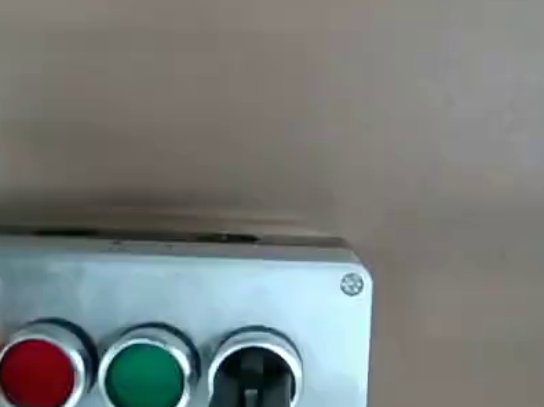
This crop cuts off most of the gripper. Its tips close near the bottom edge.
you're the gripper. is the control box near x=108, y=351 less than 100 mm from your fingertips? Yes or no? Yes.
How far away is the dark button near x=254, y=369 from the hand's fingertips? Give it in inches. 0.3 in.
